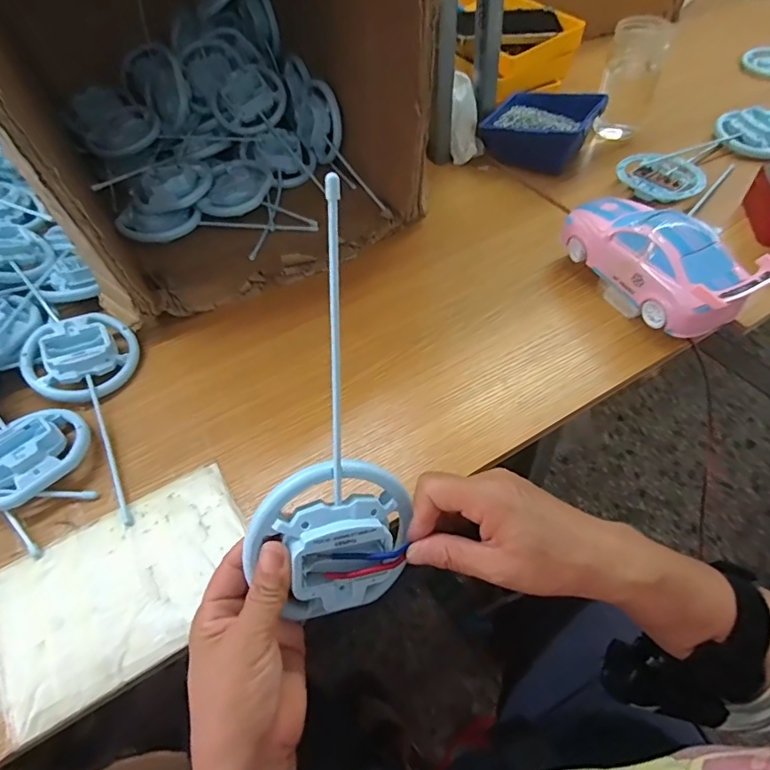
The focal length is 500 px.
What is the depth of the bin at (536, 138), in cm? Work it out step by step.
Endpoints: (478, 128), (591, 130)
Actual size ~ 15.8 cm
Size in the image = sqrt((591 - 478)**2 + (130 - 128)**2) = 113 px
Distance = focal length * actual size / size in the image = 500 * 15.8 / 113 = 69.9 cm
